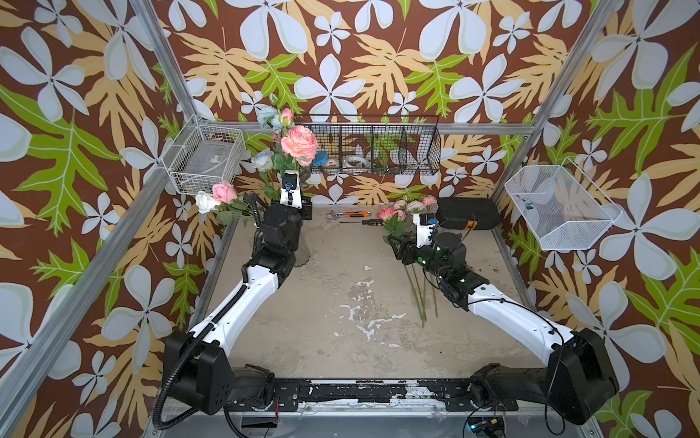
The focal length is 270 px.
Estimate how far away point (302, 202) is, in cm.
66.2
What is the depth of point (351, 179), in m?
1.157
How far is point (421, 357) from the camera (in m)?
0.829
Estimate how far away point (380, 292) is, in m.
0.966
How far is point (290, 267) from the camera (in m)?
0.604
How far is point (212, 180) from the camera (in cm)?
78.3
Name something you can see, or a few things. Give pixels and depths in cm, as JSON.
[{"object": "single pink rose stem", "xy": [400, 206], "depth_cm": 117.4}, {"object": "orange black adjustable wrench", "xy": [332, 214], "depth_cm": 118.2}, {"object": "black yellow screwdriver", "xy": [379, 222], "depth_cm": 114.3}, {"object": "black zip case", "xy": [447, 210], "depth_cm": 114.2}]
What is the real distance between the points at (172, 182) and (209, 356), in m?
0.589
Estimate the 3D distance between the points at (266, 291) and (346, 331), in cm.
42.6
